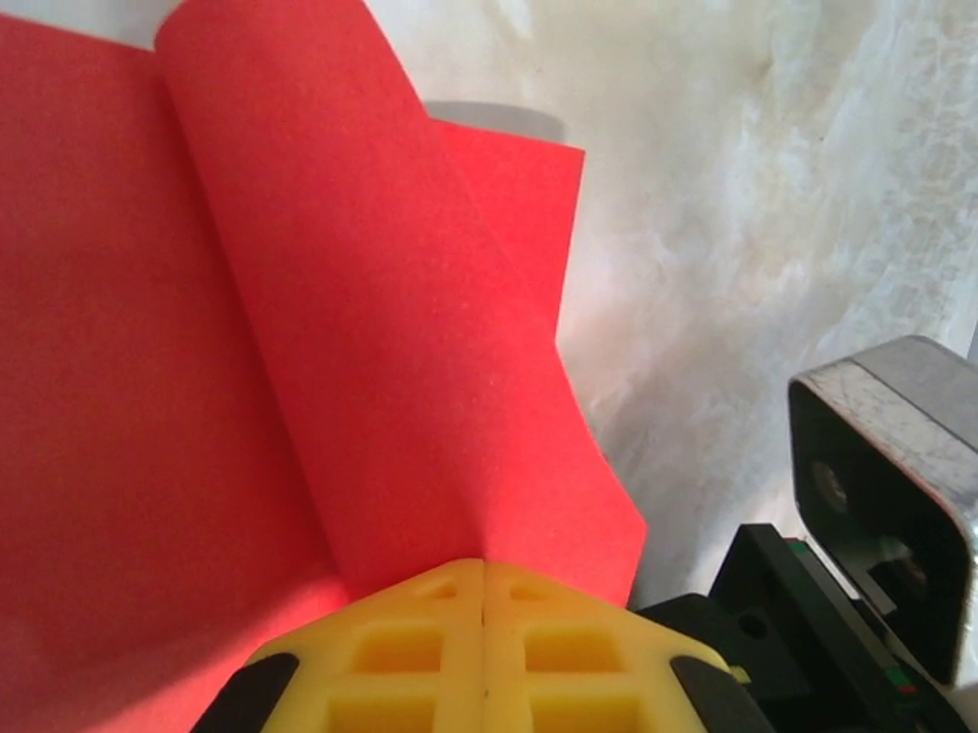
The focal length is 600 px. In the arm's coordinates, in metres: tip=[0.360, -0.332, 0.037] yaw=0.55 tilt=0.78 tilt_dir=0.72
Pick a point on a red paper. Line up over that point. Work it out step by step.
Red paper: at (443, 442)
Where the gripper would land: (408, 538)
Gap right in the picture ≈ -0.005 m (as if seen from straight overhead; perspective puts the point's pixel right of the landing spot)
Gap up in the picture ≈ 0.026 m
Picture right, in the arm's axes = (cos(yaw), sin(yaw)) = (cos(0.55), sin(0.55)) = (0.853, 0.523)
Picture up, in the arm's axes = (-sin(yaw), cos(yaw)) = (-0.523, 0.853)
Move = gap right × picture right + gap up × picture up = -0.005 × (0.853, 0.523) + 0.026 × (-0.523, 0.853) = (-0.018, 0.020) m
Target = tip + move = (0.360, -0.332) + (-0.018, 0.020) = (0.342, -0.312) m
Length of the move = √((-0.018)² + 0.020²) = 0.027 m
Lined up already (within 0.02 m)? 0.027 ≥ 0.02, so no
